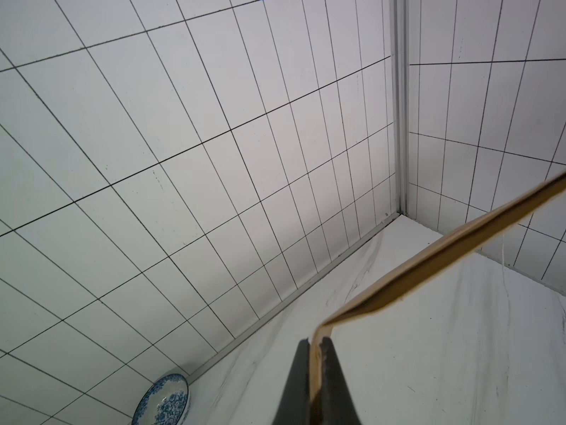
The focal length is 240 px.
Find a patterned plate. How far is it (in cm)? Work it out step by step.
Location: (163, 408)
Endpoints: (142, 399), (190, 399)
Apparent size = 190 - 142 = 48 px
Actual size ≈ 10.7 cm
Depth = focal length * actual size / apparent size = 240 * 10.7 / 48 = 53.5 cm
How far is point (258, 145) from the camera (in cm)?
48.5
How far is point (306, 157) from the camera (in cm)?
56.0
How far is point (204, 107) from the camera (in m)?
0.406
